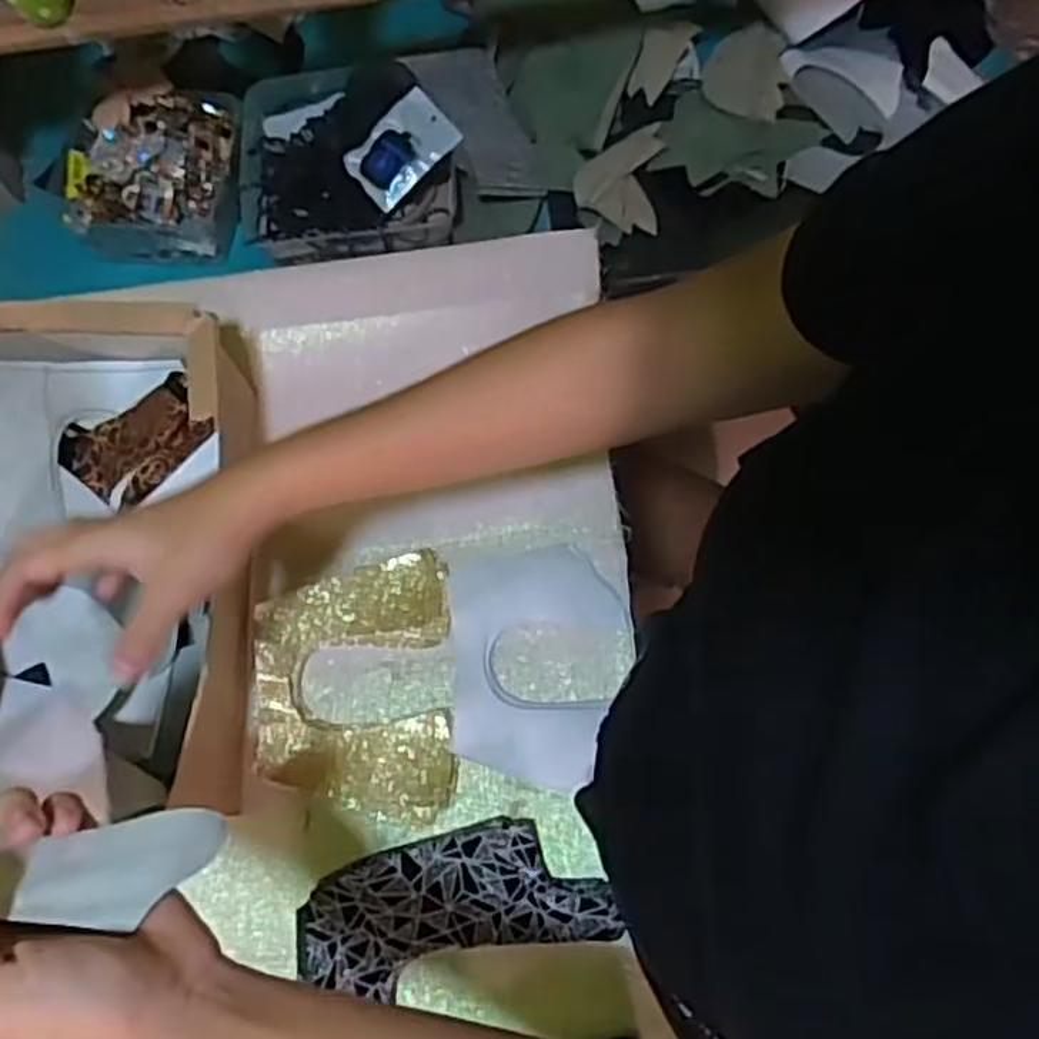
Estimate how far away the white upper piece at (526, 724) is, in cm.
59.1
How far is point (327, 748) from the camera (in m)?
0.569
